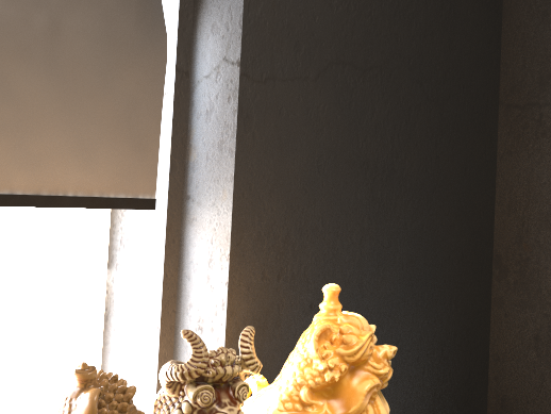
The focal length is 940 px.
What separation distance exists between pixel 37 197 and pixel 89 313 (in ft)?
1.82

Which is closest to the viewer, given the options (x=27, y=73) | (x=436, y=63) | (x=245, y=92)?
(x=27, y=73)

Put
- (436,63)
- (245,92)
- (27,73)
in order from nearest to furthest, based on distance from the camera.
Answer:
(27,73) → (245,92) → (436,63)

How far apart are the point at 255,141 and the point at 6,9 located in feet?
2.32

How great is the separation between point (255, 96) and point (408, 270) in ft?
2.58

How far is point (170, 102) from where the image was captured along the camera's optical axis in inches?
99.2

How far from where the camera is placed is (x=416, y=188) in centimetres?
286

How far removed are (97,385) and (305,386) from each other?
0.49 metres

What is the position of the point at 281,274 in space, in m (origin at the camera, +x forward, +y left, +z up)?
(2.52, -0.01, -0.17)

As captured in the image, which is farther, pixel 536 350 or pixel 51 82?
pixel 536 350

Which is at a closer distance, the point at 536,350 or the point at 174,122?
the point at 174,122

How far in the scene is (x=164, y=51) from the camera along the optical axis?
2.47 m

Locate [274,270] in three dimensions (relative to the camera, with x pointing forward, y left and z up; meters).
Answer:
(2.50, 0.00, -0.17)

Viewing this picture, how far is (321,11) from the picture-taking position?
256 centimetres

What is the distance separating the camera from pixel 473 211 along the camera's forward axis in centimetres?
306

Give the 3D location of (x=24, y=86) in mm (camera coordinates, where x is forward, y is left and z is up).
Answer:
(2214, 601, 287)

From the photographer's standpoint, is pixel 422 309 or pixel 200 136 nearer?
pixel 200 136

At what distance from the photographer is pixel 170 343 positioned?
256 cm

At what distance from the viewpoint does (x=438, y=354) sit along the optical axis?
2.97m

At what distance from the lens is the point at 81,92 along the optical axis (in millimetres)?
2317

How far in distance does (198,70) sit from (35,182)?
55 centimetres

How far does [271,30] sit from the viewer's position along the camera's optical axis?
244 centimetres

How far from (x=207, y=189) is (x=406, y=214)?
26.9 inches
